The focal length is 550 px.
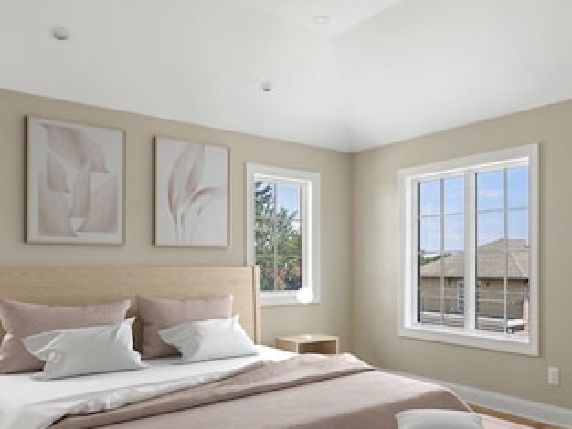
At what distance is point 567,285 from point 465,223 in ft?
3.73

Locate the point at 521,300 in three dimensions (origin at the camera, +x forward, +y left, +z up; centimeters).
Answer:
(408, -189, -68)

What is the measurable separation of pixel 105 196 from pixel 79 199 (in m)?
0.18

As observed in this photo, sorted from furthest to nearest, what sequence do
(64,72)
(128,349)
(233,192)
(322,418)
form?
(233,192) > (64,72) > (128,349) > (322,418)

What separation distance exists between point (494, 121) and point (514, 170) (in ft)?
1.43

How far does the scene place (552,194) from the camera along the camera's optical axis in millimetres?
3822

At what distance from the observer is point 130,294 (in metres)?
4.37

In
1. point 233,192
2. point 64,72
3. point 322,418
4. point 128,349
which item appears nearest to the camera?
point 322,418

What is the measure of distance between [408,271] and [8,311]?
10.4ft

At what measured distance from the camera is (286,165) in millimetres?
5306

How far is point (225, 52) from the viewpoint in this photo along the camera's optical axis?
14.2 feet

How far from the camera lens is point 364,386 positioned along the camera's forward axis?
9.52ft

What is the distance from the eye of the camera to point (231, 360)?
148 inches

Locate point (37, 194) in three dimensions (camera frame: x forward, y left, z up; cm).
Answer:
(418, 168, 12)

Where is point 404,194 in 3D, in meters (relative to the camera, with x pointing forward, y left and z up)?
(5.09, -1.15, 0.19)

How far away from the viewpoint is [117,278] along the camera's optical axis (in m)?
4.35

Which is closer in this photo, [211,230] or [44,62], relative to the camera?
[44,62]

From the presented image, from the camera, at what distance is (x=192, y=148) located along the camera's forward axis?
4.79m

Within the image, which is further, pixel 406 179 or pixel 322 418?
pixel 406 179

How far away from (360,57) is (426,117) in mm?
775

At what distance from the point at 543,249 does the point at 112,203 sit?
3.29 m

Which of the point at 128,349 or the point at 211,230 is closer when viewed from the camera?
the point at 128,349

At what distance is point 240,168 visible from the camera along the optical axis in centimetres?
505
